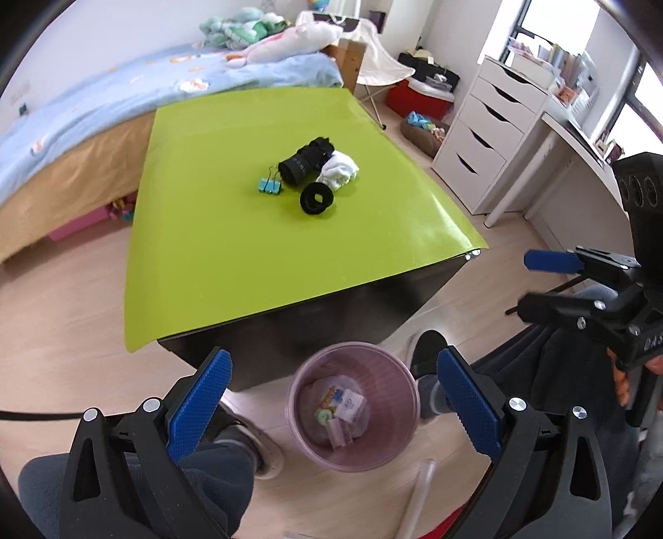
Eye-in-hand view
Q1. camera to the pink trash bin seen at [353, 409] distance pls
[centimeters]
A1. ~49.1 centimeters.

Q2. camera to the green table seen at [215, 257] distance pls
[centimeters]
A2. ~23.3 centimeters.

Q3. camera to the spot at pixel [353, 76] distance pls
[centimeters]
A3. ~55.8 centimeters.

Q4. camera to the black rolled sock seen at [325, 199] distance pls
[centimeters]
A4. ~27.4 centimeters.

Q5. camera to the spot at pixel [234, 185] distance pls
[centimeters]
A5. ~28.9 centimeters.

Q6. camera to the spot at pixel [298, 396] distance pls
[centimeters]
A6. ~47.5 centimeters.

